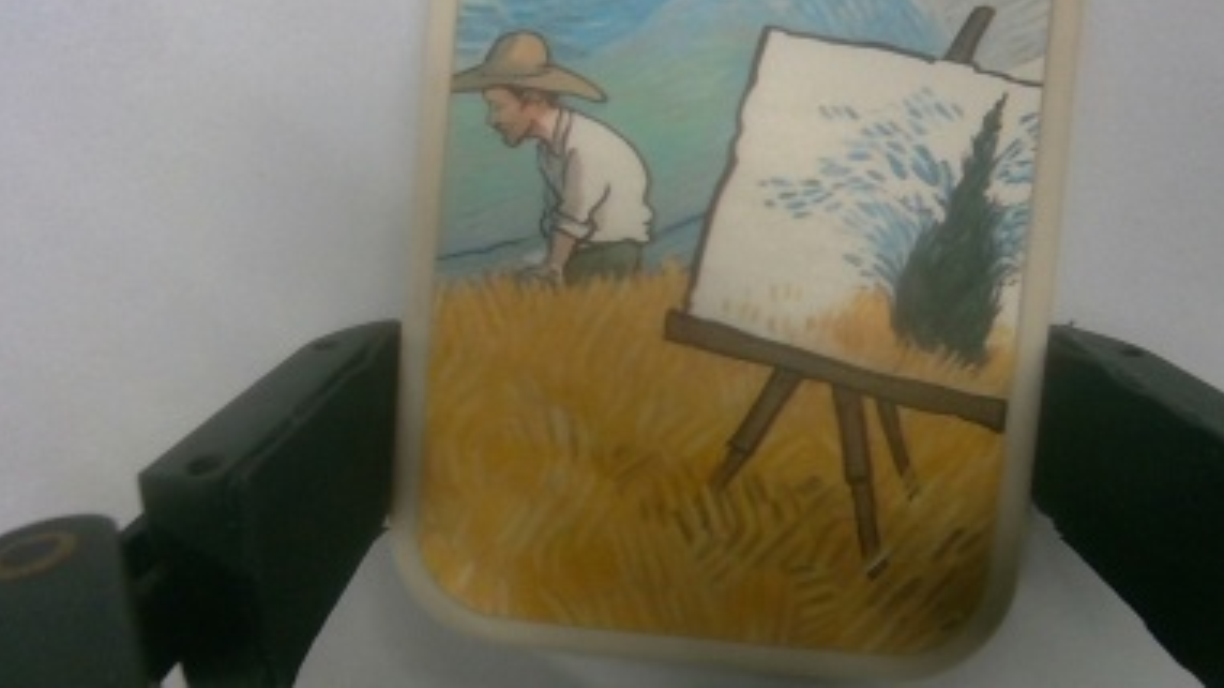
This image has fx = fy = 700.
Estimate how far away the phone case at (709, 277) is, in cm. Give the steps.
Physical span ~ 7.1 cm
Edge pixels: (414, 255), (1049, 303)
Span in the image = sqrt((1049 - 414)**2 + (303 - 255)**2) = 637 px
Depth = focal length * physical span / span in the image = 700 * 7.1 / 637 = 7.8 cm
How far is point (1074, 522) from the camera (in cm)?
7.9
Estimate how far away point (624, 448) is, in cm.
8.0
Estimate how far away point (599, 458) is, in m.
0.081
